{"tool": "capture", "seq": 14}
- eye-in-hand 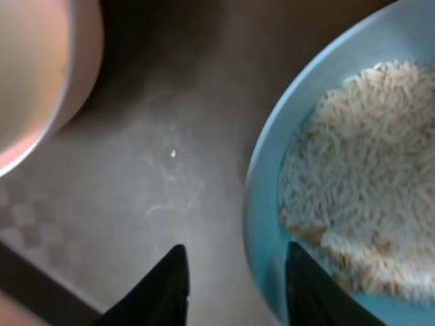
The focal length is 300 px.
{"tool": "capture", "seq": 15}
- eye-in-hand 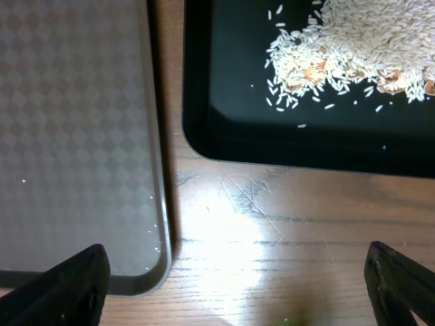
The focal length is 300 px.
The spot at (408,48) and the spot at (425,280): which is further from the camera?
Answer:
The spot at (408,48)
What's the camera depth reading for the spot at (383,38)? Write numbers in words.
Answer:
Eight inches
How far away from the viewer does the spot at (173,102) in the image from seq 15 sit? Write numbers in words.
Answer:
Nine inches
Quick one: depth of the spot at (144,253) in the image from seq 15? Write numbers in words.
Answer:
Eleven inches
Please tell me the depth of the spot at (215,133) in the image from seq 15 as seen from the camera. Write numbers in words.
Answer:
Nine inches
